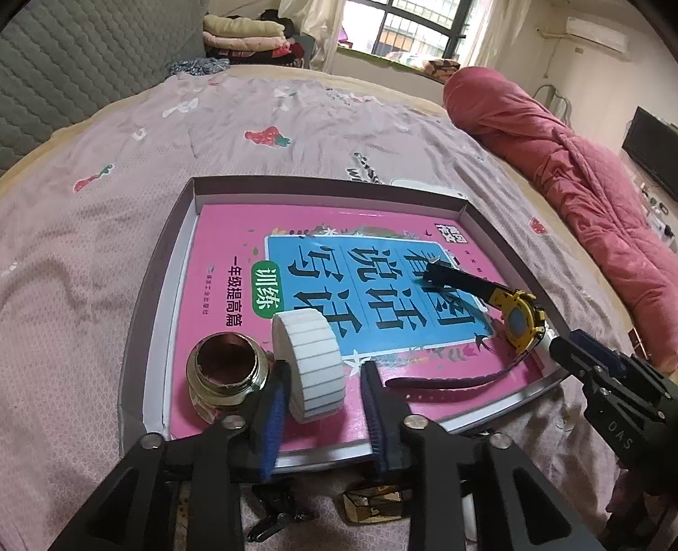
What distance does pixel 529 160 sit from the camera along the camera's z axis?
71.3cm

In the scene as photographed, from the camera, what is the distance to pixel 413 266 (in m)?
0.232

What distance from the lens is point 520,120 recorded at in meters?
0.686

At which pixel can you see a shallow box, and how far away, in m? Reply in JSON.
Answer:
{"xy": [160, 274], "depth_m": 0.146}

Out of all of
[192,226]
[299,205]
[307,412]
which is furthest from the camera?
[299,205]

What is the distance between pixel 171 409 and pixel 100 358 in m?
0.060

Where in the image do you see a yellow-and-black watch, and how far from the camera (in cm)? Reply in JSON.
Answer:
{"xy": [520, 320], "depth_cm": 17.6}

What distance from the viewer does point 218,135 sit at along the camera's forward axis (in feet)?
1.167

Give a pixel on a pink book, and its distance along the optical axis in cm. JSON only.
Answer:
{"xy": [223, 238], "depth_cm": 20.6}

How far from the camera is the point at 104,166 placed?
24.5 centimetres

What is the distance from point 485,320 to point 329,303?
0.424 feet

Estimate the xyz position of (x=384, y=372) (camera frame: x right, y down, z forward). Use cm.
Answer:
(2.7, 5.5, 15.3)

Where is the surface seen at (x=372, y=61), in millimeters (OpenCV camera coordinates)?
(349, -2115, 2154)

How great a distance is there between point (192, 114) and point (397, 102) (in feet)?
2.536

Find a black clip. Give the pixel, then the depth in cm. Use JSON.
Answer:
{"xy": [273, 513], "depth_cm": 8.4}

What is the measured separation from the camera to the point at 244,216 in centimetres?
23.2

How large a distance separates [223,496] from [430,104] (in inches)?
66.75

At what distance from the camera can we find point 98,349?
117 millimetres

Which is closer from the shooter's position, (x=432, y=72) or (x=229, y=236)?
(x=229, y=236)

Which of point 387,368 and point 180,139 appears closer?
point 387,368

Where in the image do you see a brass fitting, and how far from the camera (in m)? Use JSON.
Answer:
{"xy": [225, 375], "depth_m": 0.101}

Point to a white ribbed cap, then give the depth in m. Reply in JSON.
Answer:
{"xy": [314, 371], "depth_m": 0.097}

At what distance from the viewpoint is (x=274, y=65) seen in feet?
4.353
